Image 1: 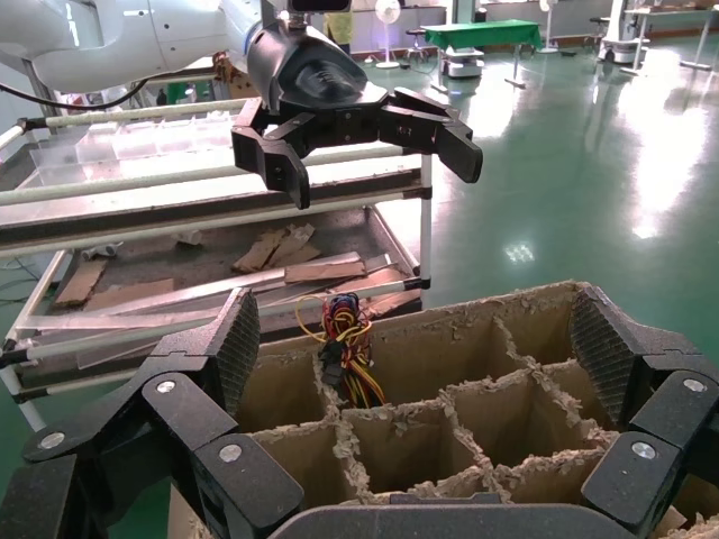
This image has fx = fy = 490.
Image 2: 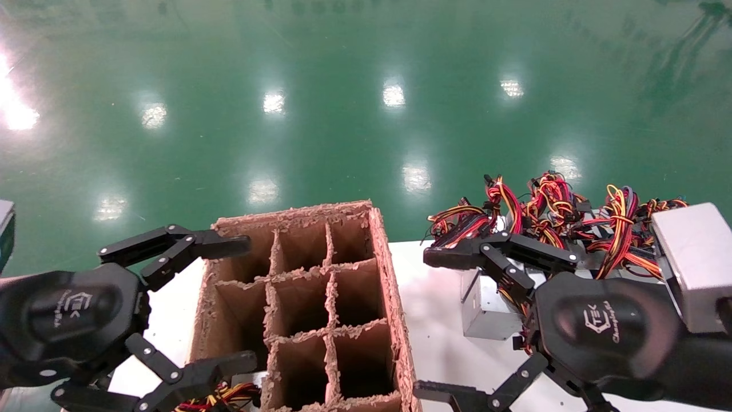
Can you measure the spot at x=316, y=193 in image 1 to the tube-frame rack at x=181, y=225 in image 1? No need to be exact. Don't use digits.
Thirty-one centimetres.
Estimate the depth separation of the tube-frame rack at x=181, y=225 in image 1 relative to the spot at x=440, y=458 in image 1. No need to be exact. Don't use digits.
Sixty-seven centimetres.
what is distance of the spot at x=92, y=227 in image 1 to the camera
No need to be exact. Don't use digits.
One hundred seven centimetres.
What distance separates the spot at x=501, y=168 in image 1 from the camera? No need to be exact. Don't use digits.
Three hundred forty-six centimetres.
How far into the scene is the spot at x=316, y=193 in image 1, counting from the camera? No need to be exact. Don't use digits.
One hundred sixteen centimetres.
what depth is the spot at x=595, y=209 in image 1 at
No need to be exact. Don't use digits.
Two hundred eighty-eight centimetres.
